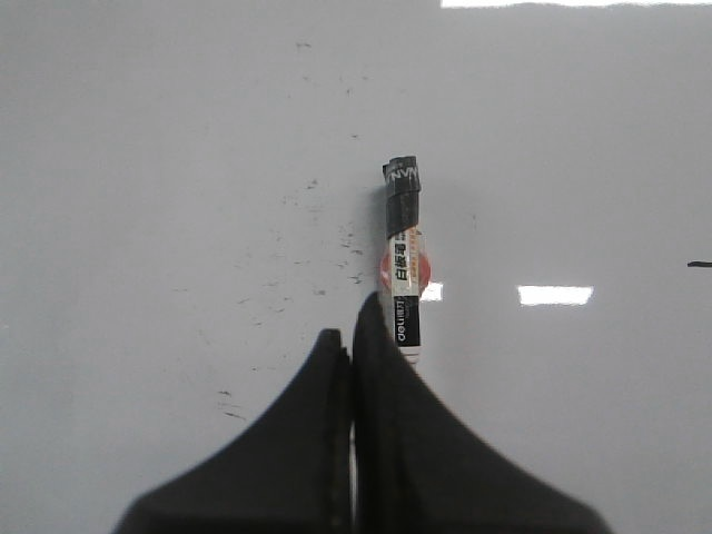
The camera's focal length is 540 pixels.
depth of the surface at column 19, row 493:
327 mm
depth of the surface at column 47, row 300:
337 mm
depth of the surface at column 678, row 375:
318 mm
depth of the surface at column 374, row 114:
351 mm
depth of the surface at column 396, row 416:
82 mm
depth of the surface at column 553, row 55:
353 mm
the surface at column 309, row 215 distance from the surface at column 47, row 300:
168 mm
estimated depth of the surface at column 309, row 215:
341 mm
